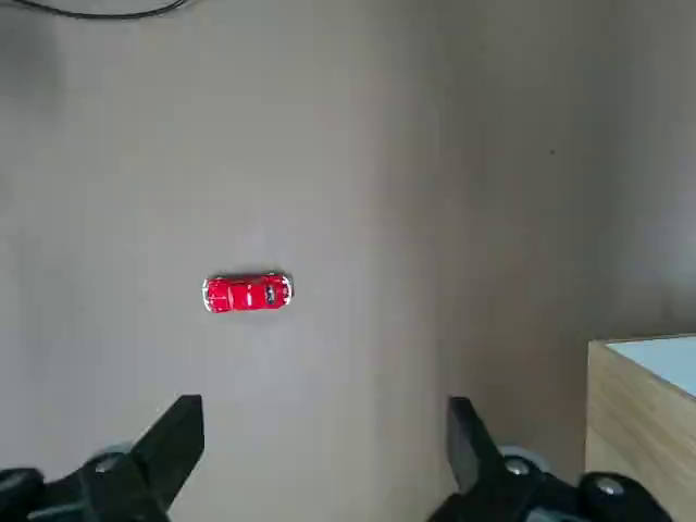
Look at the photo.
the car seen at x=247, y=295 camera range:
21.4in.
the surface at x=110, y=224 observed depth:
21.8in.
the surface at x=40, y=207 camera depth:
21.5in.
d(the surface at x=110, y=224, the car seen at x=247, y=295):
8.1in.
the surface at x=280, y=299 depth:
21.8in.
